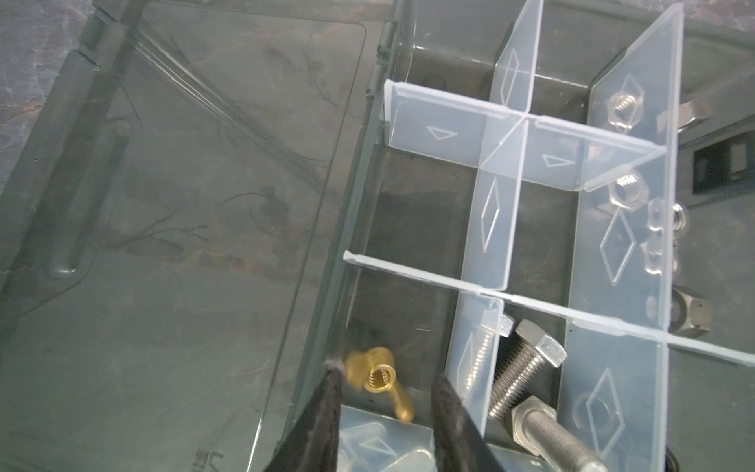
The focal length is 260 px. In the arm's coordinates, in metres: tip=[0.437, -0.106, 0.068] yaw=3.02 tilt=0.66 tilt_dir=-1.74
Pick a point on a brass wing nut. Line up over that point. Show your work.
Brass wing nut: at (378, 378)
Where the gripper would land: (381, 353)
Gap right in the picture ≈ -0.002 m
Gap up in the picture ≈ -0.011 m
Picture right, in the arm's axes = (cos(yaw), sin(yaw)) = (cos(3.02), sin(3.02)) = (-0.993, 0.121)
Picture up, in the arm's axes = (-sin(yaw), cos(yaw)) = (-0.121, -0.993)
Move = gap right × picture right + gap up × picture up = -0.002 × (-0.993, 0.121) + (-0.011) × (-0.121, -0.993) = (0.003, 0.011) m
Goal = tip + move = (0.437, -0.106) + (0.003, 0.011) = (0.440, -0.095) m
Length of the move = √(0.003² + 0.011²) = 0.011 m
Lined up to begin with (within 0.02 m)? 0.011 < 0.02, so yes
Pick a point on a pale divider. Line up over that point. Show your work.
Pale divider: at (474, 358)
Where the gripper would land: (381, 353)
Gap right in the picture ≈ 0.039 m
Gap up in the picture ≈ 0.004 m
Picture right, in the arm's axes = (cos(yaw), sin(yaw)) = (cos(3.02), sin(3.02)) = (-0.993, 0.121)
Picture up, in the arm's axes = (-sin(yaw), cos(yaw)) = (-0.121, -0.993)
Move = gap right × picture right + gap up × picture up = 0.039 × (-0.993, 0.121) + 0.004 × (-0.121, -0.993) = (-0.039, 0.001) m
Goal = tip + move = (0.437, -0.106) + (-0.039, 0.001) = (0.398, -0.105) m
Length of the move = √((-0.039)² + 0.001²) = 0.039 m
Lined up to begin with (within 0.02 m)? 0.039 ≥ 0.02, so no
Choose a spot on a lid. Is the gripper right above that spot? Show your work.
Lid: at (183, 205)
Where the gripper would land: (381, 353)
Gap right in the picture ≈ -0.118 m
Gap up in the picture ≈ 0.077 m
Picture right, in the arm's axes = (cos(yaw), sin(yaw)) = (cos(3.02), sin(3.02)) = (-0.993, 0.121)
Picture up, in the arm's axes = (-sin(yaw), cos(yaw)) = (-0.121, -0.993)
Move = gap right × picture right + gap up × picture up = -0.118 × (-0.993, 0.121) + 0.077 × (-0.121, -0.993) = (0.108, -0.091) m
Goal = tip + move = (0.437, -0.106) + (0.108, -0.091) = (0.545, -0.197) m
Length of the move = √(0.108² + (-0.091)²) = 0.141 m
Lined up (within 0.02 m)? 0.141 ≥ 0.02, so no
